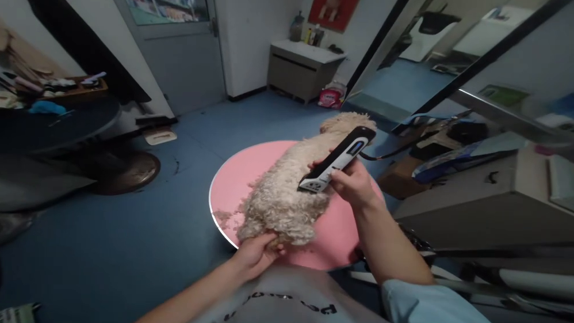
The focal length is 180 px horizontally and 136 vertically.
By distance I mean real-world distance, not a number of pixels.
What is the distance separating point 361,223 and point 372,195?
3.07 inches

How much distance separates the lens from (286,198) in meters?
0.328

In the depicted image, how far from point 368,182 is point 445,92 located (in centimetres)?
227.7

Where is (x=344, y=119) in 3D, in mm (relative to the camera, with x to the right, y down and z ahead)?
(189, -184, 630)

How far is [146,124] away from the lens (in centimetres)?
175.5

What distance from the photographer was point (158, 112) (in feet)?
5.529

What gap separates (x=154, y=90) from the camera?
5.085 ft

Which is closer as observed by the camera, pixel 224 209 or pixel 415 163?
pixel 224 209

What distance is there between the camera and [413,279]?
0.313m

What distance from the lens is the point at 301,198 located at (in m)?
0.337

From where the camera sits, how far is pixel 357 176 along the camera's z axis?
0.314 meters

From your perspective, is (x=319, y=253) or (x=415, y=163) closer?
(x=319, y=253)

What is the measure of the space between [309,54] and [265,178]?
2.342 metres

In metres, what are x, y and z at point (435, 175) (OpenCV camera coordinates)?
(1.135, 0.146, 1.509)

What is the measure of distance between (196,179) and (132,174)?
0.533 meters

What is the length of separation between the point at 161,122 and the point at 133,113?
0.362m

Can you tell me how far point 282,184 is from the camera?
0.348m

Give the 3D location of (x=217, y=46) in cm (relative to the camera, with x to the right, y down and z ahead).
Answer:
(-68.0, -148.7, 171.5)

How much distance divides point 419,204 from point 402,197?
0.873 feet

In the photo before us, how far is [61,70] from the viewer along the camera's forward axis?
3.031 feet
